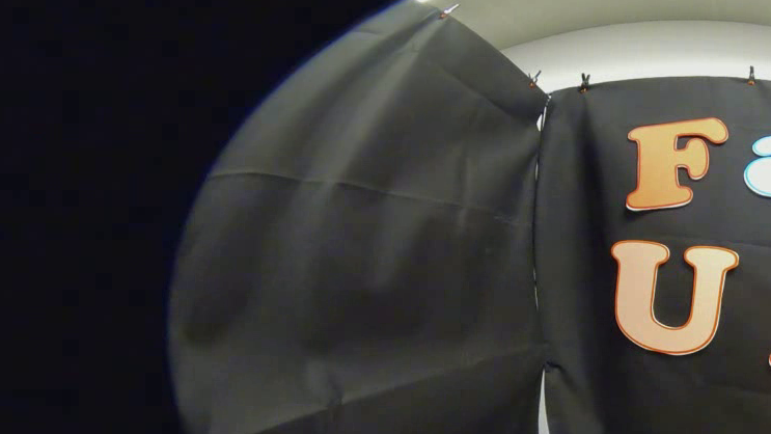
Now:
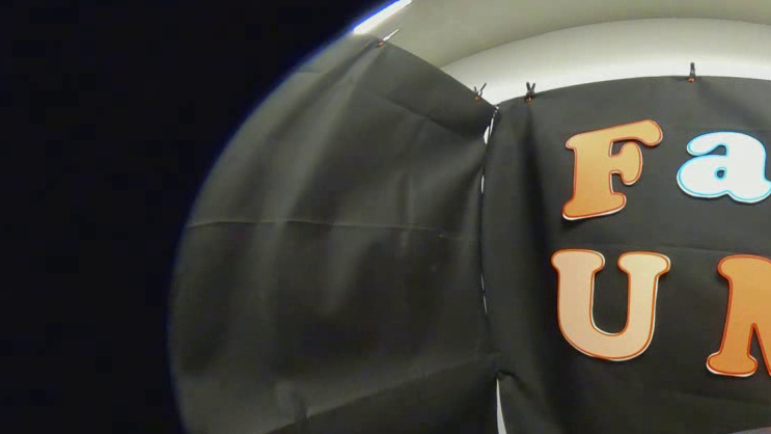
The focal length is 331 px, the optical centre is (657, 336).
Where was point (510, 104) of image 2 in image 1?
[563, 94]
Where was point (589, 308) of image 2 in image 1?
[651, 301]
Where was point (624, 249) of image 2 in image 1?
[690, 243]
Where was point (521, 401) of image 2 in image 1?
[566, 395]
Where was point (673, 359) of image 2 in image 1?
[735, 355]
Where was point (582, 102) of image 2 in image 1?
[642, 96]
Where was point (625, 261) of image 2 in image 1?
[691, 254]
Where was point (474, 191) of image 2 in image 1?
[529, 177]
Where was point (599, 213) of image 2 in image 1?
[665, 205]
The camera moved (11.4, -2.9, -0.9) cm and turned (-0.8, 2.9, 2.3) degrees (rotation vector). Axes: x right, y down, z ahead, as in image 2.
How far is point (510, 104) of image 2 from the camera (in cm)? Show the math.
Same point in image 1: (563, 94)
Lens distortion: too large to triangulate
Depth ≈ 79.3 cm
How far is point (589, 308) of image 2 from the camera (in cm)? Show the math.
Same point in image 1: (651, 301)
Lens distortion: small
With the camera's turn undone = (651, 301) rotated by (0.8, -2.9, -2.3) degrees = (633, 297)
Shift in x = 633 - 589 = 44 px
Pixels from centre = 633 - 657 = -24 px
Depth = (focal length * move right - pixels from centre * move ahead) / shift = (331 * 11.4 - (-24) * (-0.9)) / 44 = (3773.4 - 21.6) / 44 = 3751.8 / 44 = 85.3 cm
